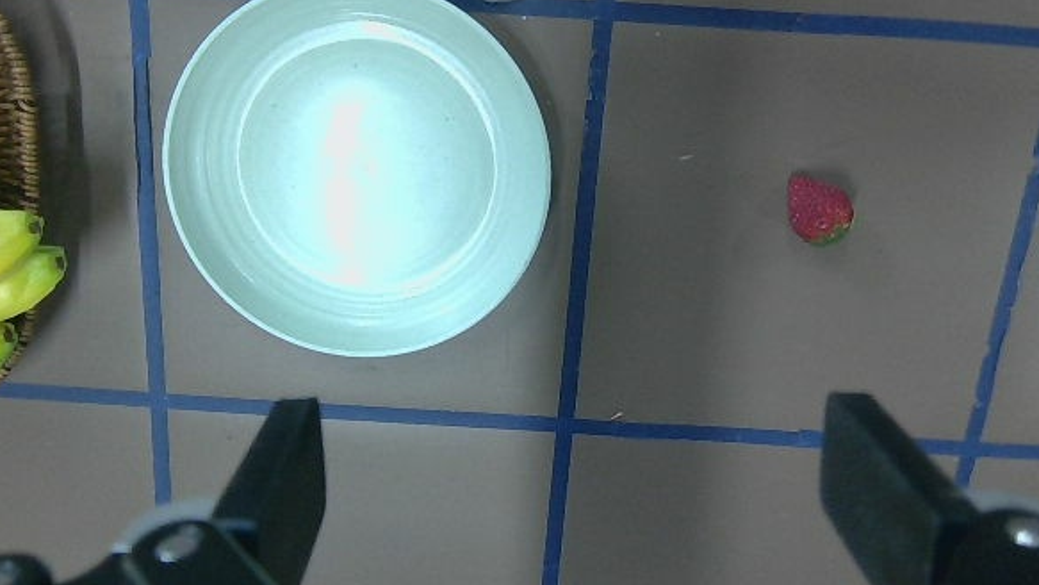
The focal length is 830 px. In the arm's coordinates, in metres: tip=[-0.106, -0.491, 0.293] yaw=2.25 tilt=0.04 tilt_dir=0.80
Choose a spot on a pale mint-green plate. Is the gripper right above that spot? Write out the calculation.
Pale mint-green plate: at (357, 156)
Spot straight below the gripper: (543, 156)
Gap right in the image ≈ -0.097 m
Gap up in the image ≈ -0.001 m
Image right, in the arm's axes = (cos(yaw), sin(yaw)) = (cos(2.25), sin(2.25)) = (-0.628, 0.778)
Image up, in the arm's axes = (-sin(yaw), cos(yaw)) = (-0.778, -0.628)
Move = gap right × image right + gap up × image up = -0.097 × (-0.628, 0.778) + (-0.001) × (-0.778, -0.628) = (0.062, -0.075) m
Goal = tip + move = (-0.106, -0.491) + (0.062, -0.075) = (-0.044, -0.566) m
Distance to move = √(0.062² + (-0.075)²) = 0.097 m
Lined up (within 0.02 m)? 0.097 ≥ 0.02, so no
